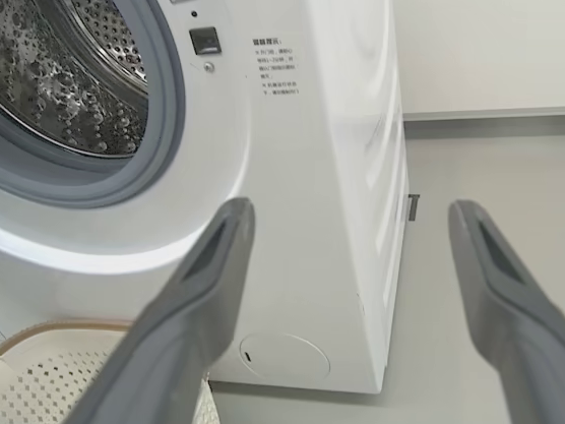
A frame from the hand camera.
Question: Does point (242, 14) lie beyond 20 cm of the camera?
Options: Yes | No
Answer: Yes

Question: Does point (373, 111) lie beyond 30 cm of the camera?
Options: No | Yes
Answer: Yes

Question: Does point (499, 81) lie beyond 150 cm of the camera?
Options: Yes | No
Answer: No

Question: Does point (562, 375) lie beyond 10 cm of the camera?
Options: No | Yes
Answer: No

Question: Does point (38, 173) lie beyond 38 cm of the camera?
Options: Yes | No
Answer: Yes

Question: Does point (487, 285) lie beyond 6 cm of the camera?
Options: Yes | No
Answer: Yes

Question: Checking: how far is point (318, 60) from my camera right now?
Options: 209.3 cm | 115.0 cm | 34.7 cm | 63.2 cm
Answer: 34.7 cm

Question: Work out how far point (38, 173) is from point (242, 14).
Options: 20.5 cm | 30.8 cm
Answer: 30.8 cm

